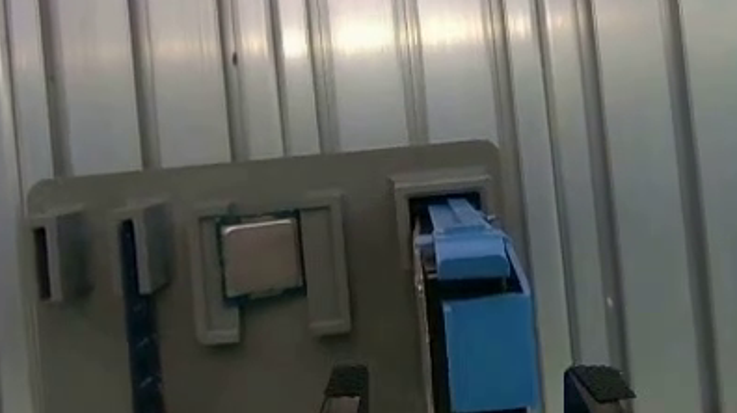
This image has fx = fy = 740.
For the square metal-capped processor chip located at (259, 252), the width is 3 centimeters.
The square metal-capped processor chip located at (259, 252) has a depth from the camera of 31 centimeters.
